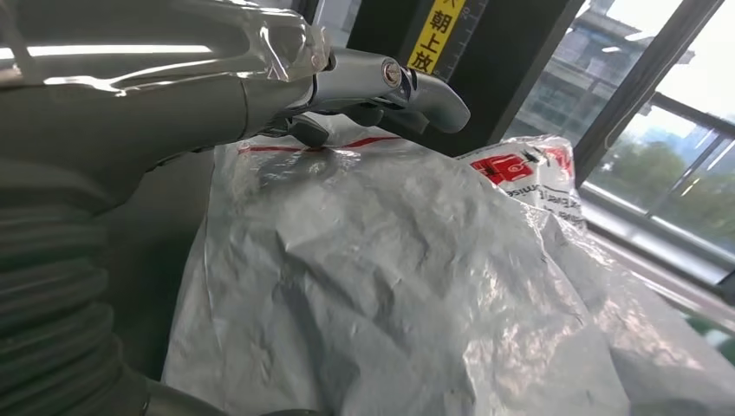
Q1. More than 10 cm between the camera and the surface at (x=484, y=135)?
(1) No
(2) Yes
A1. (2)

